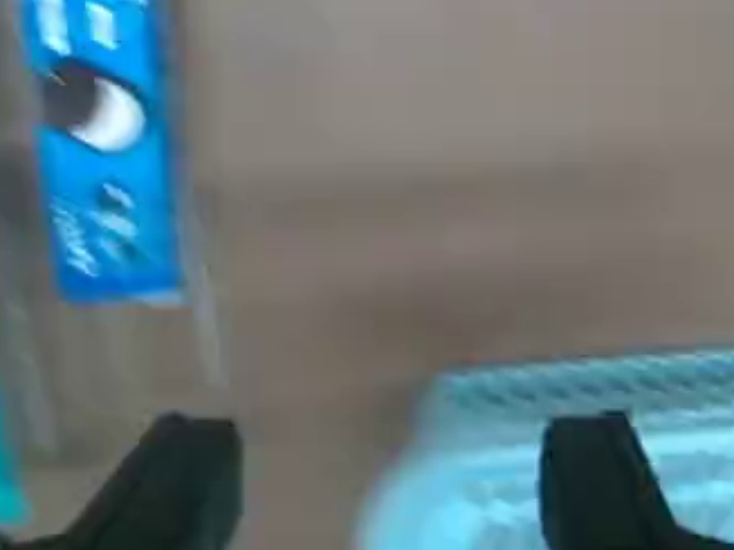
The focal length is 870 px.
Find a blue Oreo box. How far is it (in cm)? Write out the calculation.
Pixel: (97, 34)
Endpoints: (36, 135), (170, 127)
Size in the image = √((170 - 36)² + (135 - 127)²) = 134 px
True size ≈ 6.8 cm
Depth = focal length × true size / size in the image = 870 × 6.8 / 134 = 44.1 cm
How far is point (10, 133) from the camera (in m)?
0.53
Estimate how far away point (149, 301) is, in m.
0.55
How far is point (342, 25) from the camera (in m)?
0.53
